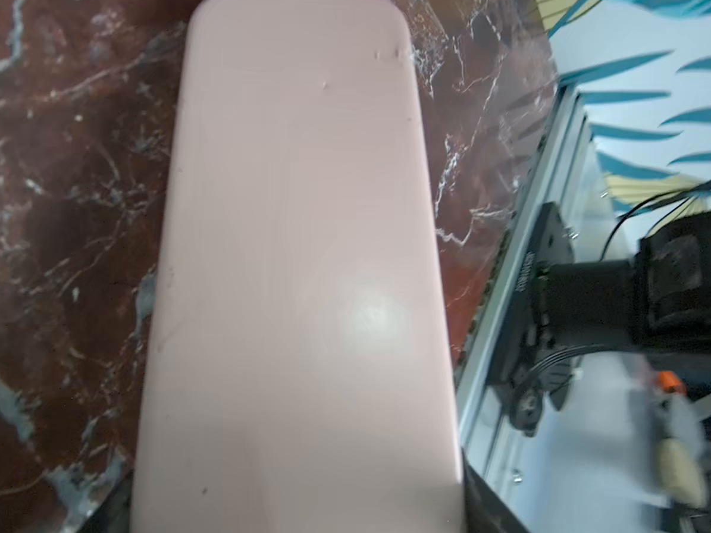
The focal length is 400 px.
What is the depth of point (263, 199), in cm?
9.4
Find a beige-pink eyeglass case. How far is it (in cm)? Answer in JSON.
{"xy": [313, 162], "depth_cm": 9.7}
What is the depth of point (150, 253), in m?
0.135
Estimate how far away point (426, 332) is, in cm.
8.7
